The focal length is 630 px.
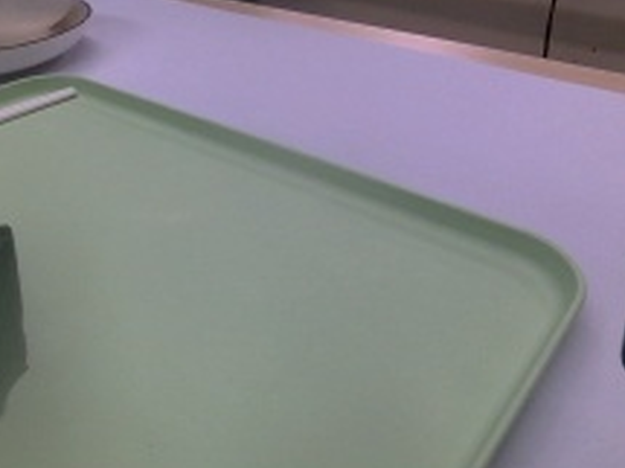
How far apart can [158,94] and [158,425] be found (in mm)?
286

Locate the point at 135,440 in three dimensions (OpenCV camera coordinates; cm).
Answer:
(-5.8, 6.7, 20.4)

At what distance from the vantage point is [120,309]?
252mm

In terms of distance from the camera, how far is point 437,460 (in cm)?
20.2

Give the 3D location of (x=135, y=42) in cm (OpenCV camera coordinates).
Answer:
(-15.2, -16.5, 52.6)

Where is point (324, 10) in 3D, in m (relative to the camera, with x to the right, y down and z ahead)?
(0.033, -0.687, 1.913)

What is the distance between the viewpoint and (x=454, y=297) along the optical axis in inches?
10.36

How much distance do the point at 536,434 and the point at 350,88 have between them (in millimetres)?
290

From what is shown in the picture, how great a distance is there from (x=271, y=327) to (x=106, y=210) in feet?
0.382

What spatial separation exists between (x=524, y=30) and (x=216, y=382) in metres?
1.644

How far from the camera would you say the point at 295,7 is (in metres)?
1.965

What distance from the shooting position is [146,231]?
296 millimetres

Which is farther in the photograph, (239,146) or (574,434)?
(239,146)

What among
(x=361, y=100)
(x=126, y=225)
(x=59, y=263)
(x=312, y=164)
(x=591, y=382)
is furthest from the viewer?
(x=361, y=100)

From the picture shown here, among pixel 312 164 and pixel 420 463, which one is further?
pixel 312 164

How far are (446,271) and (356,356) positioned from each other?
0.065 meters

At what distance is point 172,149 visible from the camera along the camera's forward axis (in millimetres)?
361

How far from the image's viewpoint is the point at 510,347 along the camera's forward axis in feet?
0.792

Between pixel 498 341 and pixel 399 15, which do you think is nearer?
pixel 498 341

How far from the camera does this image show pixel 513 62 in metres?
0.571

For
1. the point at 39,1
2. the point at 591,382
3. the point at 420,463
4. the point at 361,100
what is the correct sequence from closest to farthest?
the point at 420,463, the point at 591,382, the point at 361,100, the point at 39,1

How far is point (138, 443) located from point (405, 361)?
9.7 centimetres

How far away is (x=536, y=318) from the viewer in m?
0.254
